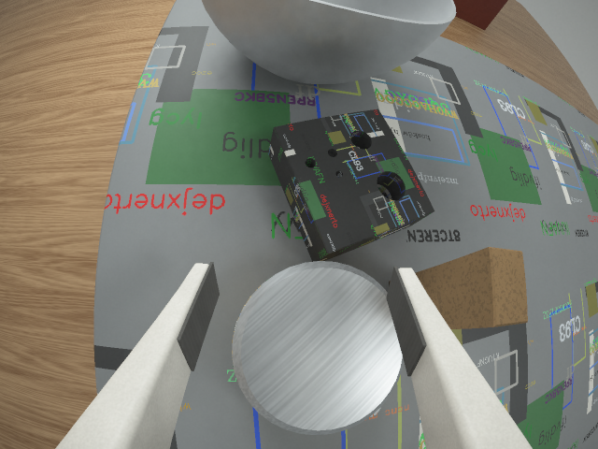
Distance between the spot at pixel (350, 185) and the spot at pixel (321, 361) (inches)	3.6
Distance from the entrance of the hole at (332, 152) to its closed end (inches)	0.2
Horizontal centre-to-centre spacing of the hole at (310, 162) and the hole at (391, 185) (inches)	1.9
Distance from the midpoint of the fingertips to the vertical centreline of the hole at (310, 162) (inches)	2.7
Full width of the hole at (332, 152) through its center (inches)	0.2
